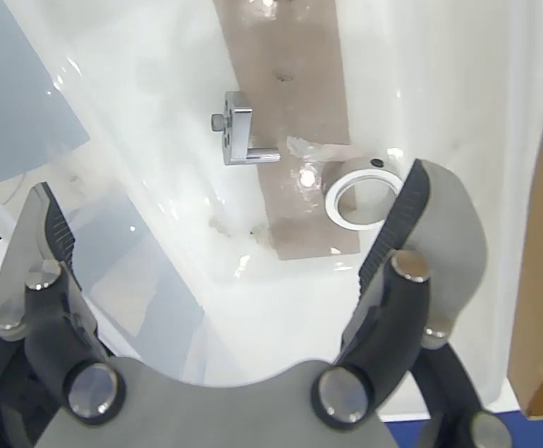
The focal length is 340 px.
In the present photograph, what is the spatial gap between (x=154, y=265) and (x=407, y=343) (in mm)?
225

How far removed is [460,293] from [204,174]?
16.6 cm

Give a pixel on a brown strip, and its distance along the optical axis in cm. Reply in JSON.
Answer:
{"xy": [276, 89], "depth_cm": 18.3}

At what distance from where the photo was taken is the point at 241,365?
401 mm

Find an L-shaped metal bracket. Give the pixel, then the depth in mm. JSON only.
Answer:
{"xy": [238, 135], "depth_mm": 184}

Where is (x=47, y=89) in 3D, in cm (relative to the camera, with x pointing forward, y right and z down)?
(16.8, -12.7, -7.7)

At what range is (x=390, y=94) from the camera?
19.0 cm

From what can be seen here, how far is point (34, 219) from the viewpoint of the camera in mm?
93

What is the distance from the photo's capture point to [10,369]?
0.076 metres

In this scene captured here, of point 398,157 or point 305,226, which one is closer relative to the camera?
point 398,157

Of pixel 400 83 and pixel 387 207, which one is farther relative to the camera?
pixel 387 207

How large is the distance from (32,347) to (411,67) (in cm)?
20.1

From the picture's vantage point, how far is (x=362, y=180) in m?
0.220

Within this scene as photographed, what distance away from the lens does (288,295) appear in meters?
0.316

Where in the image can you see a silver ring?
(360, 190)

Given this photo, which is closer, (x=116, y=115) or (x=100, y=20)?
(x=100, y=20)

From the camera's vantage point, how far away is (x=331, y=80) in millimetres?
182

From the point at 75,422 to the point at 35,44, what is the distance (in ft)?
0.631

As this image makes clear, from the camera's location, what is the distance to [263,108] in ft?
0.624

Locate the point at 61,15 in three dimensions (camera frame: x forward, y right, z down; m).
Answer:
(0.148, -0.110, -0.111)
